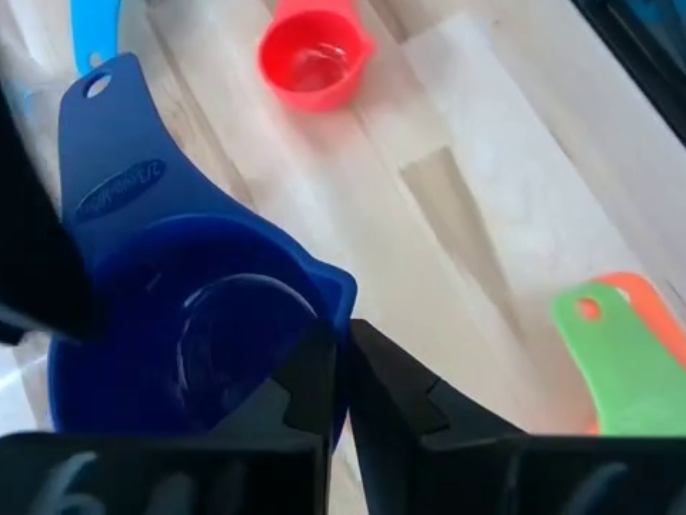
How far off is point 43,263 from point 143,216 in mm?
28

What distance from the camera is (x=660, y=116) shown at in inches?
10.39

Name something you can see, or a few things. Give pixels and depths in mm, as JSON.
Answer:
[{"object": "dark blue-purple cup", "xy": [185, 329], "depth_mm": 138}]

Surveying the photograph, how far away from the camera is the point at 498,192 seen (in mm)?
265

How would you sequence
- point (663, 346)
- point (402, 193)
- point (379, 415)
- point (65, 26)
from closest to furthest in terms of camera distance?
point (379, 415), point (663, 346), point (402, 193), point (65, 26)

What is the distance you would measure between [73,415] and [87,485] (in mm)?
91

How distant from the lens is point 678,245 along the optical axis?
0.251m

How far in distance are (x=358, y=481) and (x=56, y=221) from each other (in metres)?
0.212

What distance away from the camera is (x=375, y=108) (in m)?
0.280

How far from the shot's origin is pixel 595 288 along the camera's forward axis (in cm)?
21.1

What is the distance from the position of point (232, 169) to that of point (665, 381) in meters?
0.240

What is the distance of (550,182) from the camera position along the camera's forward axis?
0.263m

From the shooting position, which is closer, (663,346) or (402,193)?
(663,346)

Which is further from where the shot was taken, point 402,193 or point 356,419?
point 402,193

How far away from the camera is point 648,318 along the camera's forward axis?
202 millimetres

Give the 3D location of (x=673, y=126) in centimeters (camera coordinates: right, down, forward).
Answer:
(17.4, -6.9, 26.0)

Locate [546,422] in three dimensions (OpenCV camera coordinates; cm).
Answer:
(10.3, 8.4, 24.4)

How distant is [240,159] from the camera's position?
0.285 m
